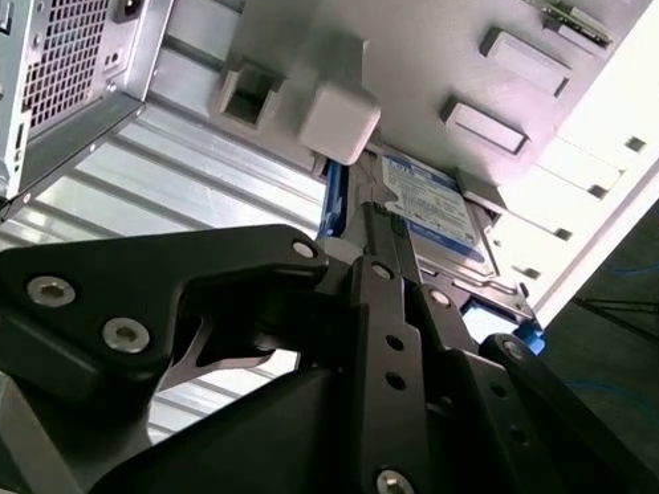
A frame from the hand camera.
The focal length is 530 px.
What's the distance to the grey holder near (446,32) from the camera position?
32 cm
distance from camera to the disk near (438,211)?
30 cm
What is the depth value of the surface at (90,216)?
41 cm
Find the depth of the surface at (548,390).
11 cm
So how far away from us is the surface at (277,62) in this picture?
34 cm
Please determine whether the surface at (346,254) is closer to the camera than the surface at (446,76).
yes
